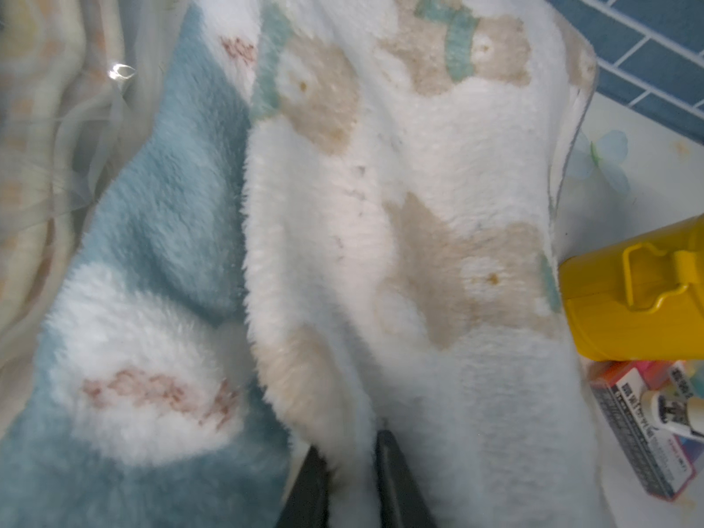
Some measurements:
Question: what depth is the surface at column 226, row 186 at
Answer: 109 millimetres.

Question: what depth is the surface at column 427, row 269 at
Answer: 114 millimetres.

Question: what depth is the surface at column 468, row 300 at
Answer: 112 millimetres.

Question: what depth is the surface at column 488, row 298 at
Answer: 112 millimetres.

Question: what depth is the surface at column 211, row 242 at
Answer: 101 millimetres.

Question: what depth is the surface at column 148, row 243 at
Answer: 94 millimetres.

